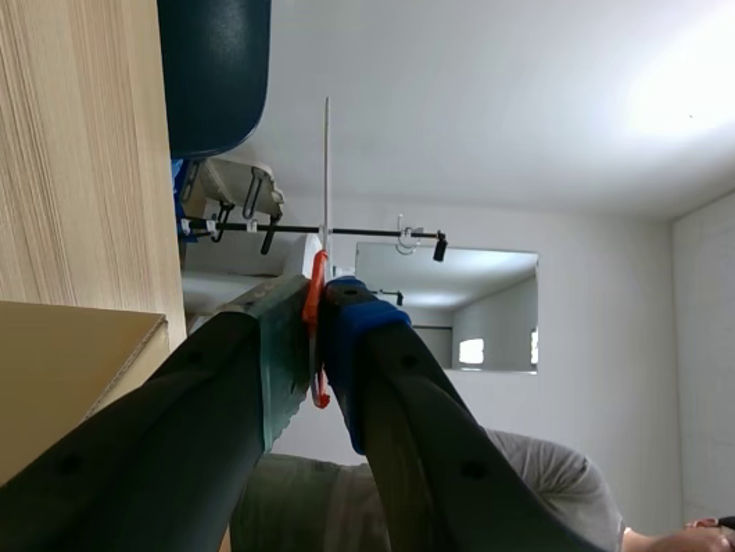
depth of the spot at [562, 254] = 2.48 m.
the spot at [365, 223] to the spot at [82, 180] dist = 2.18 m.
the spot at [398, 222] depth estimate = 2.49 m.
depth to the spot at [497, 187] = 2.27 m.
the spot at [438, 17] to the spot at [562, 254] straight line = 1.48 m.
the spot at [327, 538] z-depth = 1.01 m.
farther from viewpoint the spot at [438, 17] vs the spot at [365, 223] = The spot at [365, 223].
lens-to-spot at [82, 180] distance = 0.35 m.
